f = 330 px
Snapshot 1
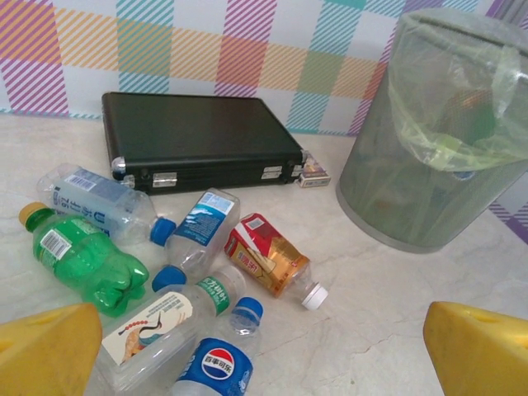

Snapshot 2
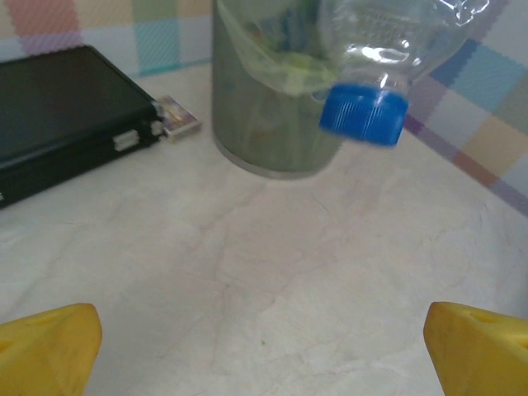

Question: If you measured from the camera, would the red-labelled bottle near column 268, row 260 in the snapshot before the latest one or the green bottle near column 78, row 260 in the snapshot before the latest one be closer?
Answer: green bottle

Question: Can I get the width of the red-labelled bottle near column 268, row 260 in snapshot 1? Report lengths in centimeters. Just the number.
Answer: 5.7

